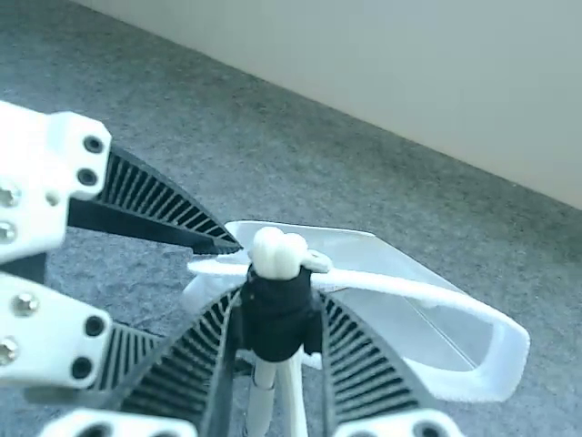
<question>depth of point 125,161 relative to point 302,296, how much more
Give it in cm. Just the number.</question>
<answer>3.5</answer>
<question>Looking at this photo, is point 158,387 or point 446,38 farther from where the picture was taken?</question>
<answer>point 446,38</answer>
<question>Please estimate how far point 224,333 lies from point 158,387. Give it in cm. Just the number.</question>
<answer>2.3</answer>
<question>Estimate depth: point 535,175. Give it in cm. Just the number.</question>
<answer>48.1</answer>
<question>What's the camera depth reading for point 224,333, in cm? Just the number.</question>
<answer>10.6</answer>
<question>Estimate the camera's range to point 292,360. Give it in cm. Just the number.</question>
<answer>12.9</answer>
<question>How far is point 125,161 to point 302,296, in cm? Just the number.</question>
<answer>8.6</answer>
